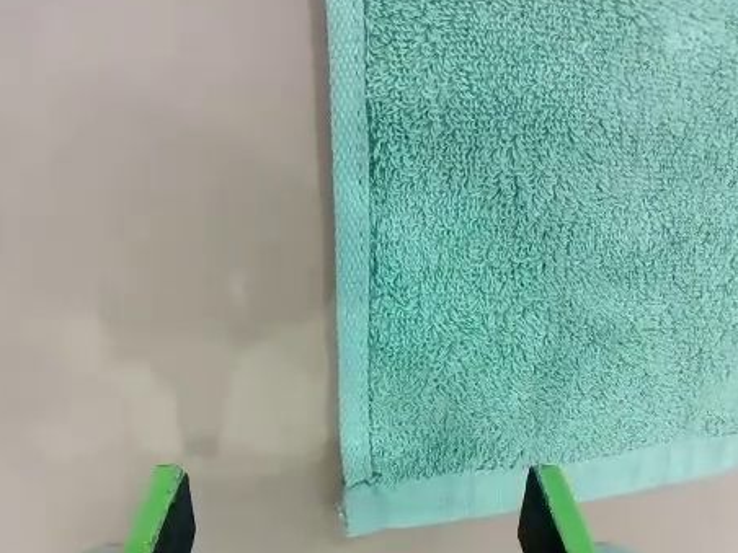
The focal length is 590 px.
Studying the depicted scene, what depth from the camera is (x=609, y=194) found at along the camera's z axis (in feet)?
0.464

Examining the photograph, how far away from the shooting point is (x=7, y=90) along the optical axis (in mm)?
113

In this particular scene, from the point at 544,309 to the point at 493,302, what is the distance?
15mm

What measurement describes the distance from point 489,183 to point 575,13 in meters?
0.048

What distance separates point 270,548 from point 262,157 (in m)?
0.115

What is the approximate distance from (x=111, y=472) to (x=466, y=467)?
0.102 meters

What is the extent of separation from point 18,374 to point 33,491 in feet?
0.132

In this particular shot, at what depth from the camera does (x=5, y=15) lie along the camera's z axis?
4.22 inches

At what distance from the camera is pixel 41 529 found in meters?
0.151

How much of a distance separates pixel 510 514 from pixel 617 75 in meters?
0.132

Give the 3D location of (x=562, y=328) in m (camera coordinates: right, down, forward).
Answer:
(0.052, 0.013, 0.153)

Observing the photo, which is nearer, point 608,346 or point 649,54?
point 649,54

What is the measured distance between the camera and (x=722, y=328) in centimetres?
16.0

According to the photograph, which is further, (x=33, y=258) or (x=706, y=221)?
(x=706, y=221)

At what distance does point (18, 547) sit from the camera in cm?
15.1

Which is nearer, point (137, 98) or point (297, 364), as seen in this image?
point (137, 98)

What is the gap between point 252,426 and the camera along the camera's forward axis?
149 mm

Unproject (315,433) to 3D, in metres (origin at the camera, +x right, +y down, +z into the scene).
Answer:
(-0.014, 0.041, 0.152)

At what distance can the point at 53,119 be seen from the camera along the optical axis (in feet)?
0.384

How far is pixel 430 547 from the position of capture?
0.172 metres

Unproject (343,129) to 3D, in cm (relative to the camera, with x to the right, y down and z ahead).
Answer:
(-0.5, -3.3, 12.8)
